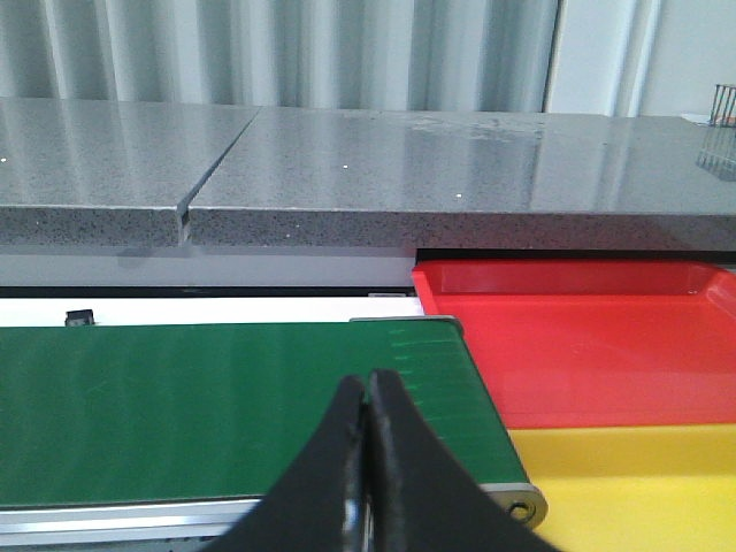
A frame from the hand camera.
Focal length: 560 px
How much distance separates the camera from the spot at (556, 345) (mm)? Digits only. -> 495
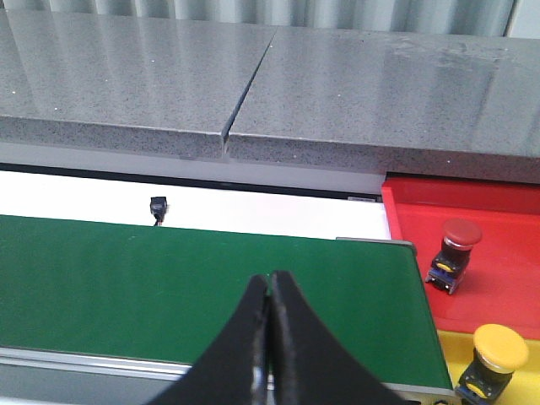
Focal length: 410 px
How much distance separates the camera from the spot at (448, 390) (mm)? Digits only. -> 288
